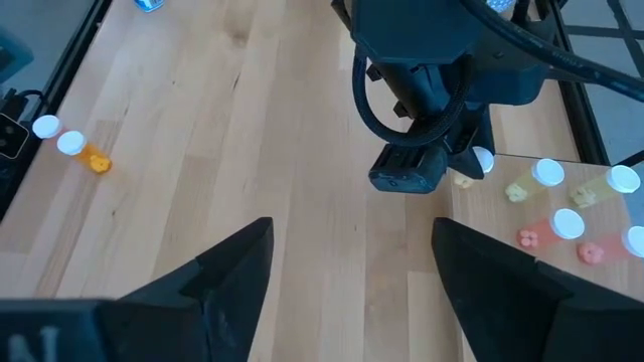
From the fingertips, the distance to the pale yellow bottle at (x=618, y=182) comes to 337 millimeters.
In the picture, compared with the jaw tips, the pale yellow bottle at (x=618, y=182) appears higher.
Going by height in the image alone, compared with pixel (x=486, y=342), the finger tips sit higher.
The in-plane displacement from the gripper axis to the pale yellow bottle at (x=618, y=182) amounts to 272 millimeters right and 54 millimeters down.
